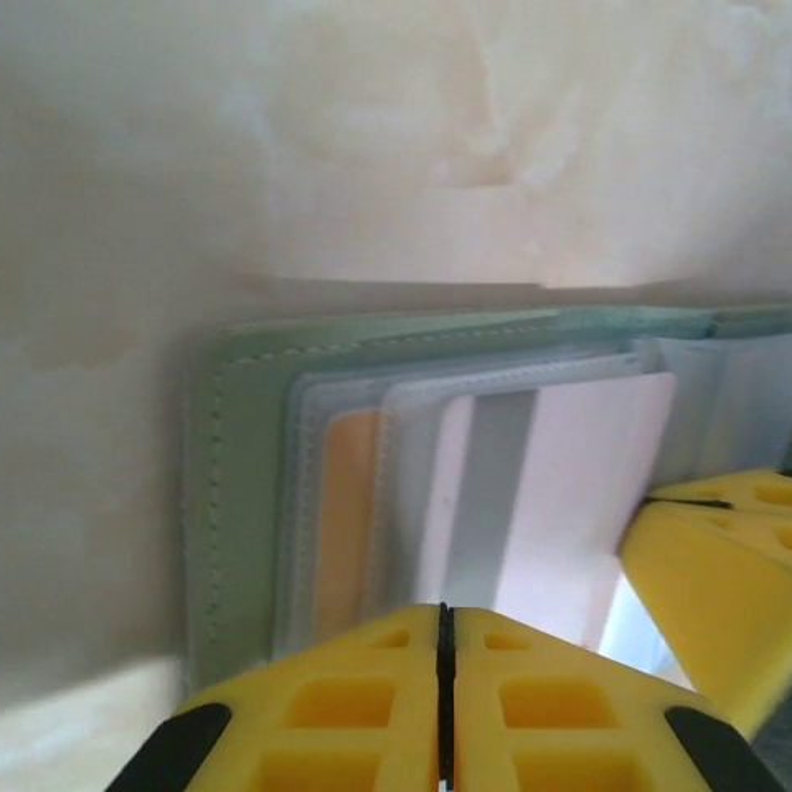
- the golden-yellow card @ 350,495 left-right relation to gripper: Left
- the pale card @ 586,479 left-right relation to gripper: Right
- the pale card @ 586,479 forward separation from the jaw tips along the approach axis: 3cm
